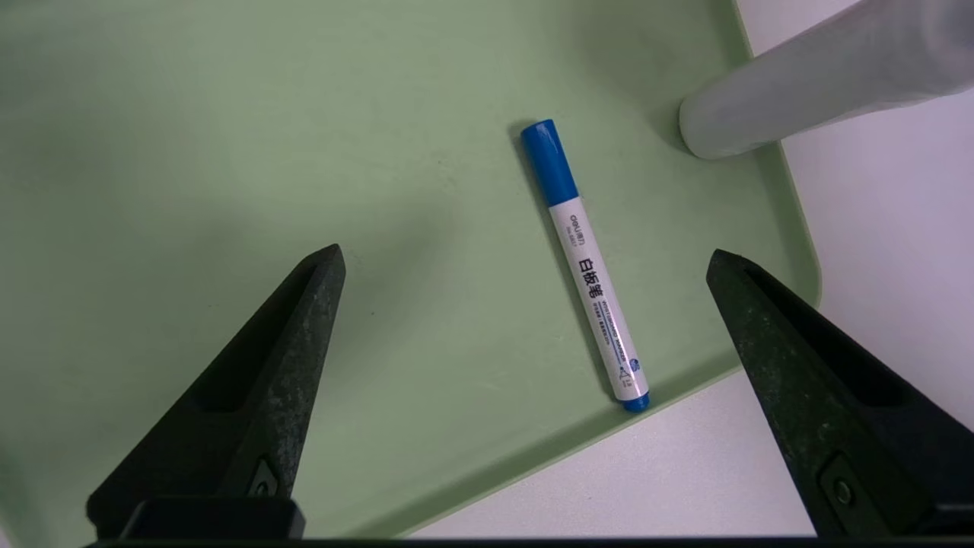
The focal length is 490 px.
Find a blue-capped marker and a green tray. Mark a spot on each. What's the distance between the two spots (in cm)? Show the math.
Blue-capped marker: at (542, 145), depth ≈ 22.4 cm
Green tray: at (234, 132), depth ≈ 21.1 cm
Difference in the image plane ≈ 13.5 cm
Depth difference = 22.4 - 21.1 = 1.3 cm
Total distance = √(difference in the image plane² + depth difference²) = √(13.5² + 1.3²) = 13.6 cm
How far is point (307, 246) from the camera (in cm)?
21.8
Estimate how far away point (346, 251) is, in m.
0.22
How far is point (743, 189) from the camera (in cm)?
26.0
